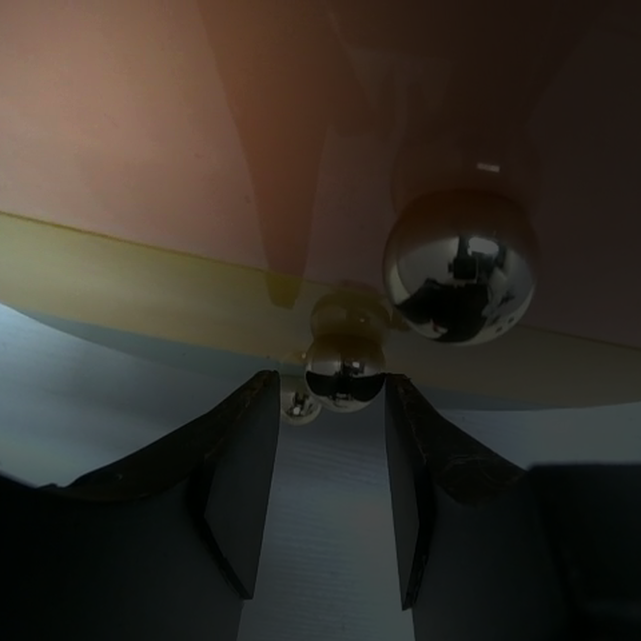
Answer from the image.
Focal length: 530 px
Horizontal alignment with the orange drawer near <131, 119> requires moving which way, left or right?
left
